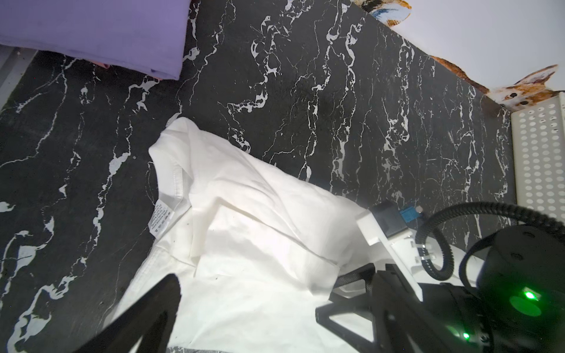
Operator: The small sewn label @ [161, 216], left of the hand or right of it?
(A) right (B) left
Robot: (B) left
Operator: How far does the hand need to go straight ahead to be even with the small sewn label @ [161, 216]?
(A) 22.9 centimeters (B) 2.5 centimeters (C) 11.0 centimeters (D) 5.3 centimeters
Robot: (C) 11.0 centimeters
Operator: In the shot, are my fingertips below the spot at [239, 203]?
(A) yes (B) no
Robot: (A) yes
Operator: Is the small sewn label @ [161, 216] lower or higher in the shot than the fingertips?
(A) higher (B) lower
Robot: (A) higher
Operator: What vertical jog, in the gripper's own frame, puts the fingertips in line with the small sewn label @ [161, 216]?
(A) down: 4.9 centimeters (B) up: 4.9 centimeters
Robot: (A) down: 4.9 centimeters
